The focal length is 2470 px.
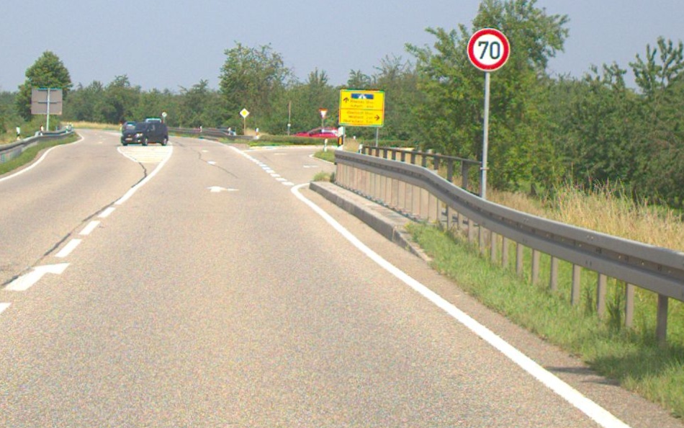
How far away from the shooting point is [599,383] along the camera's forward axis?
15250mm

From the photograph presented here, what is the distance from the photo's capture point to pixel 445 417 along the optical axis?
523 inches

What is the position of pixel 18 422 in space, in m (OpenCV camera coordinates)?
(-1.68, 1.08, 12.76)

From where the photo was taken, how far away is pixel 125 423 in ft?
42.3

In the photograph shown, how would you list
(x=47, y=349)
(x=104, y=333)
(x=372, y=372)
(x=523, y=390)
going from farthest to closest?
1. (x=104, y=333)
2. (x=47, y=349)
3. (x=372, y=372)
4. (x=523, y=390)

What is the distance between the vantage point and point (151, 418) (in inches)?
513

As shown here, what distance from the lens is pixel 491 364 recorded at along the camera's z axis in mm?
16314

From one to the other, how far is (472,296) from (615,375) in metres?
7.24

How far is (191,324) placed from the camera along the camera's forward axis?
63.6 ft

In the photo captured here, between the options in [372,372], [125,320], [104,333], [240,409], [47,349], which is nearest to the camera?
[240,409]

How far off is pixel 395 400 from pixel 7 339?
4566 mm

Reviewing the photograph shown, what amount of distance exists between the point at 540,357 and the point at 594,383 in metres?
1.72

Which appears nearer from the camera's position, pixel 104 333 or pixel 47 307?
pixel 104 333

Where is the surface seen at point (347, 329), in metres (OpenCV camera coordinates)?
(0.04, 0.89, 19.06)

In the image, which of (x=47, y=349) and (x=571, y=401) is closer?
(x=571, y=401)

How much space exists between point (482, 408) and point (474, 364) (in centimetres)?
244

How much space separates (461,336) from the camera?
731 inches

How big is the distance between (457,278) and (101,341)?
8570mm

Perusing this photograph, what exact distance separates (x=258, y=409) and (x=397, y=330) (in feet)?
18.4

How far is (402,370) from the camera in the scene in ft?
52.1

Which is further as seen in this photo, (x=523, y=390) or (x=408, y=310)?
(x=408, y=310)

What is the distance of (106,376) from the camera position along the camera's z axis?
50.0 ft

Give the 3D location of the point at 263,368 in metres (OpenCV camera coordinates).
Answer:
(-0.50, 0.99, 15.84)
